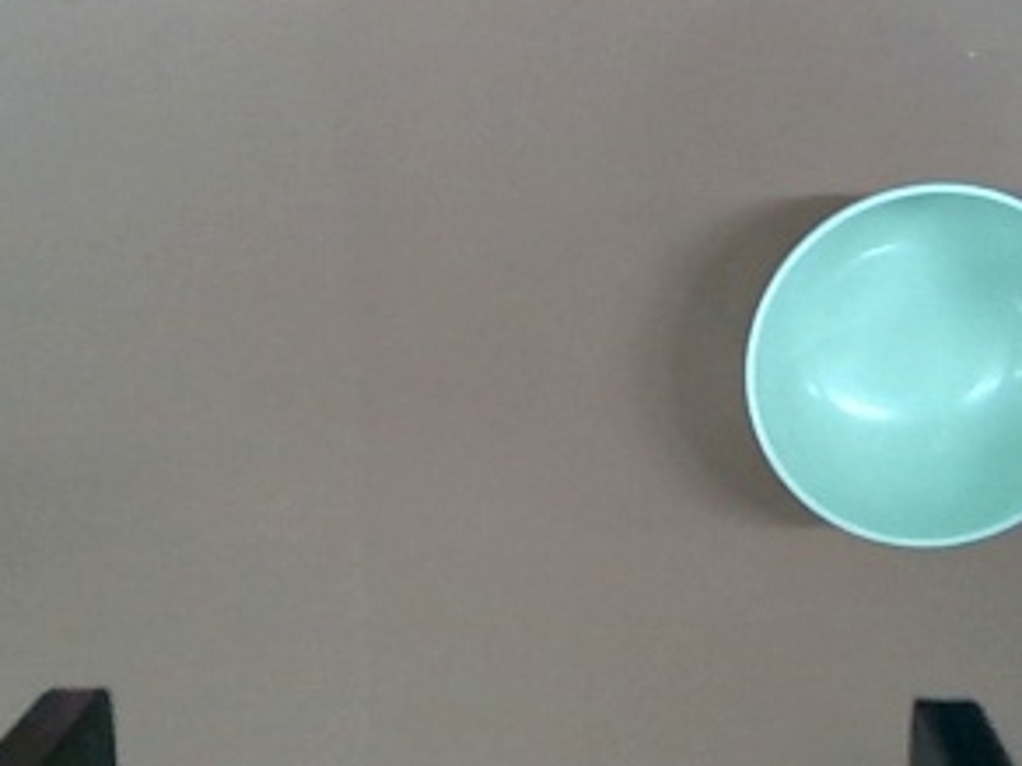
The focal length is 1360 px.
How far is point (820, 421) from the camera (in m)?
0.53
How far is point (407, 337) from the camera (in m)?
0.54
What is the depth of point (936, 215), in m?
0.51
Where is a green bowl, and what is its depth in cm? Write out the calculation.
Location: (936, 334)
Endpoints: (932, 187), (932, 543)
Apparent span = 543 - 187 = 356 px
Actual span ~ 13.2 cm
Distance from the camera = focal length * actual span / apparent span = 1360 * 13.2 / 356 = 50.4 cm
